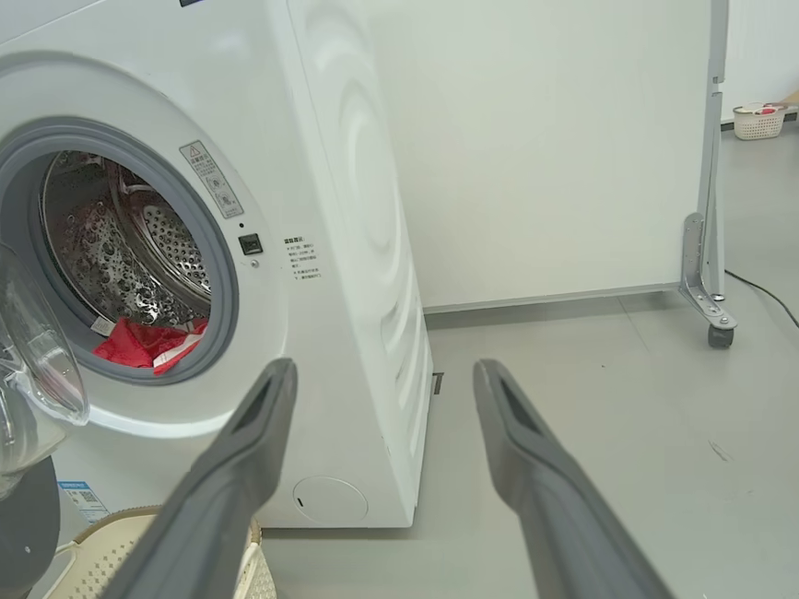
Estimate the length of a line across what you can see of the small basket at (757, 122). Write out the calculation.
Physical size ≈ 19.2 cm
Endpoints: (734, 122), (783, 122)
Size in the image = 783 - 734 = 49 px
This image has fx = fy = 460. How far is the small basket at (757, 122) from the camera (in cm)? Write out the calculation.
Depth = focal length · physical size / size in the image = 460 · 19.2 / 49 = 180.2 cm
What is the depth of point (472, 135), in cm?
86.4
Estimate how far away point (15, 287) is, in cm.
41.6
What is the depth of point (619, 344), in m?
0.865
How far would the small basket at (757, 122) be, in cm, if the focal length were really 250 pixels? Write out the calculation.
Depth = focal length · physical size / size in the image = 250 · 19.2 / 49 = 98.0 cm
